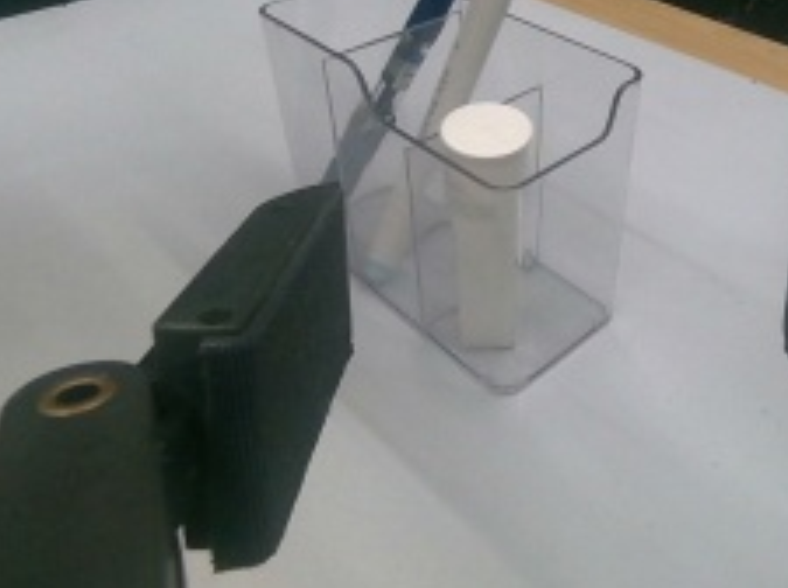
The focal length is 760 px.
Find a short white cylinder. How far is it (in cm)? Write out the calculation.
Location: (488, 131)
Endpoints: (488, 103), (488, 348)
Apparent span = 348 - 103 = 245 px
True span ~ 7.9 cm
Distance from the camera = focal length * true span / apparent span = 760 * 7.9 / 245 = 24.5 cm
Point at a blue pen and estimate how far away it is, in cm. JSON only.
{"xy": [362, 134], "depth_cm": 24.6}
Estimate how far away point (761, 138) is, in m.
0.39
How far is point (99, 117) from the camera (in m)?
0.41
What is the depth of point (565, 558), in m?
0.21
